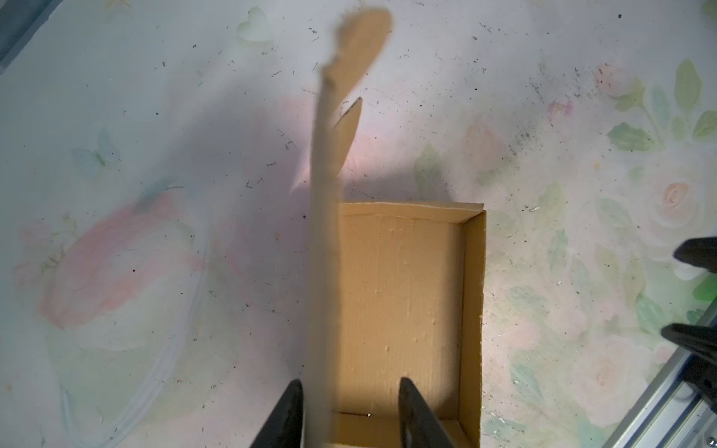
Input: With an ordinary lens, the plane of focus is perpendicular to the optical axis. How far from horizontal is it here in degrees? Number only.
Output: 6
